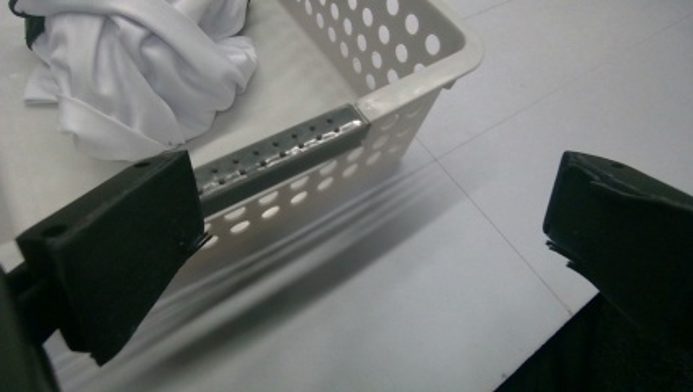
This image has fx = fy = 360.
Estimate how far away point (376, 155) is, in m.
0.18
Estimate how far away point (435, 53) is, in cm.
15.6
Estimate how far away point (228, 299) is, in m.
0.16
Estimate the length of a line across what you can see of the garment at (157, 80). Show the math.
True size ≈ 12.5 cm
Edge pixels: (30, 80), (249, 80)
Apparent size = 249 − 30 = 219 px
